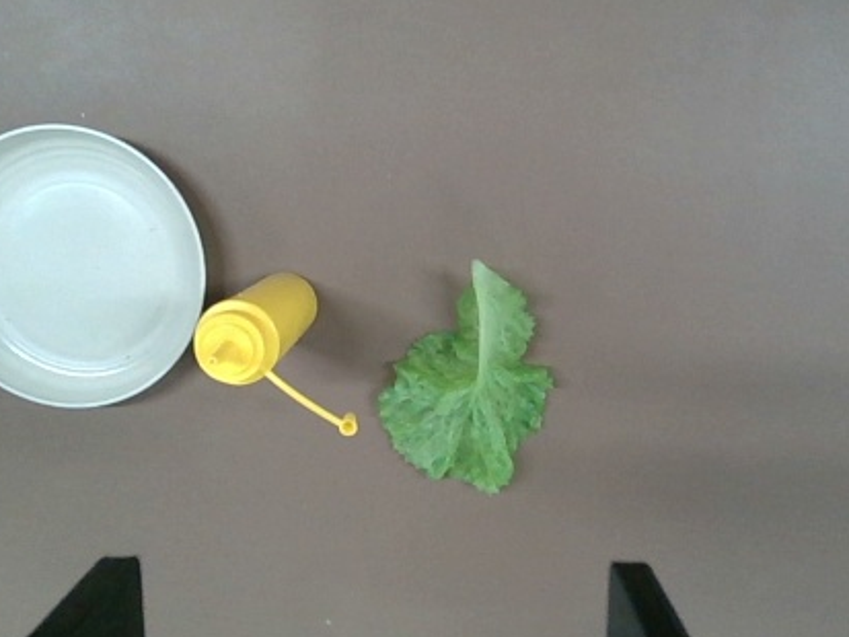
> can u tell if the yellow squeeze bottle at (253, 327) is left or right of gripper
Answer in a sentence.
In this image, the yellow squeeze bottle at (253, 327) sits on the gripper's left.
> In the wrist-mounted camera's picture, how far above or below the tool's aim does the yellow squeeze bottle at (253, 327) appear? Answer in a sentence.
From the hand camera's perspective, the yellow squeeze bottle at (253, 327) is offset from the gripper centerline by 0.01 meters up.
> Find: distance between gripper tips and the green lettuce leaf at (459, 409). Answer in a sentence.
The green lettuce leaf at (459, 409) sits 0.40 meters from the gripper's fingertips.
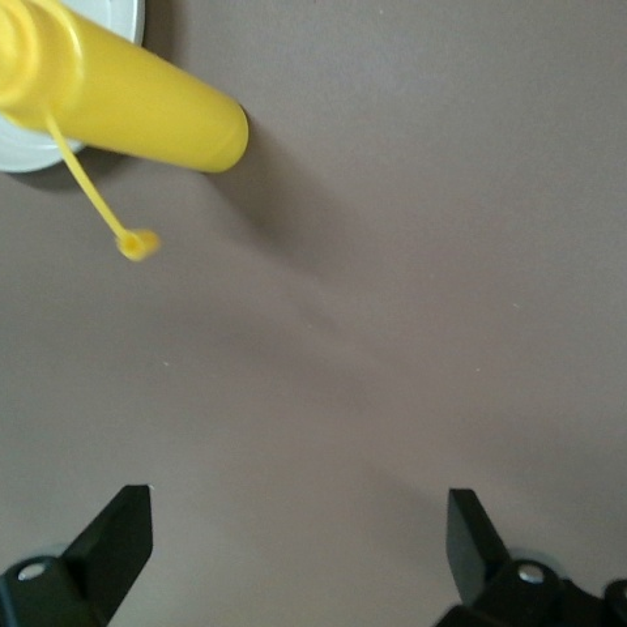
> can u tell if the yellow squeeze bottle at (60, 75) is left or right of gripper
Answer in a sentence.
In this image, the yellow squeeze bottle at (60, 75) sits on the gripper's left.
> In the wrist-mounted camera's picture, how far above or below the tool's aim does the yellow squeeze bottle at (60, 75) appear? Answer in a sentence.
From the hand camera's perspective, the yellow squeeze bottle at (60, 75) is offset from the gripper centerline by 0.14 meters up.
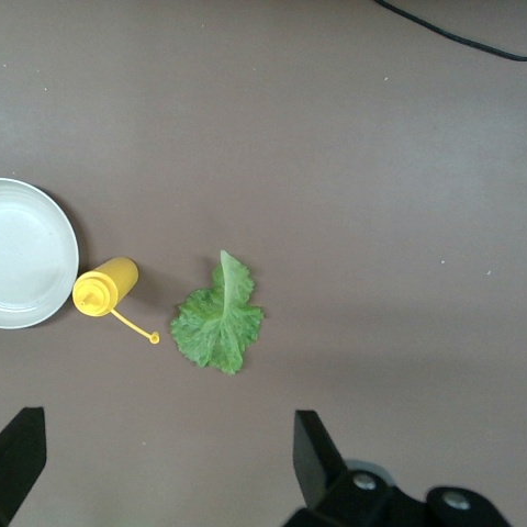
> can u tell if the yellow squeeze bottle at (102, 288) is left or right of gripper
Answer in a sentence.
In this image, the yellow squeeze bottle at (102, 288) sits on the gripper's left.
